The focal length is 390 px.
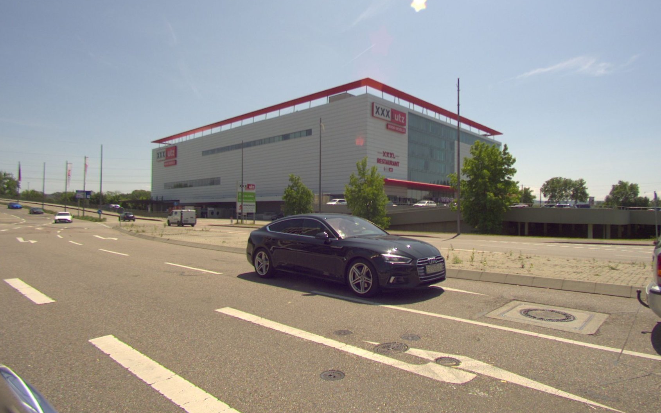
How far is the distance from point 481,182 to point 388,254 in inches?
1052

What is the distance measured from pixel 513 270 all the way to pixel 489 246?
13042 mm

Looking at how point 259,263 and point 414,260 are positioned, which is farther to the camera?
point 259,263

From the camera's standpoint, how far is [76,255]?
532 inches

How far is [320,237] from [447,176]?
29.8 metres

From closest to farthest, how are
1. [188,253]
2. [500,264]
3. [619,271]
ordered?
[619,271] → [500,264] → [188,253]

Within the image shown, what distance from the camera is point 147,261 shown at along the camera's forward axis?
11946 mm

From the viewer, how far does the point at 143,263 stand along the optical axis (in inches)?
449

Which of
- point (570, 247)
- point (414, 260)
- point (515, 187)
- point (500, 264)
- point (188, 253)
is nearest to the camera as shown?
point (414, 260)

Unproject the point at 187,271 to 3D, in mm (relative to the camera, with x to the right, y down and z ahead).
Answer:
(-3472, 1539, 9654)

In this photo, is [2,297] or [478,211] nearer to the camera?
[2,297]

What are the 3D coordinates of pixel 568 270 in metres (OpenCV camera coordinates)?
(5.05, 1.32, 8.13)

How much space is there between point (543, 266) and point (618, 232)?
4556 cm

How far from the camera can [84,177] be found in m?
74.0

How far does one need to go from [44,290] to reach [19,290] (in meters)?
0.66

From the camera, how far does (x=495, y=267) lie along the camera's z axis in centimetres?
854

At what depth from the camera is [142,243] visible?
62.8 feet

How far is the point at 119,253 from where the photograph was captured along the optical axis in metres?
14.3

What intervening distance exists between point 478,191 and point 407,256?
2799cm

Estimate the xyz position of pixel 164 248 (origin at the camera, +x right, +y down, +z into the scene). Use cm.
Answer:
(-701, 171, 1671)

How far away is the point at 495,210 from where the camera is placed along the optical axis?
31918mm

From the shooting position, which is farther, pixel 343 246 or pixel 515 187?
pixel 515 187

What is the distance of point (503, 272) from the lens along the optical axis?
7.85 metres
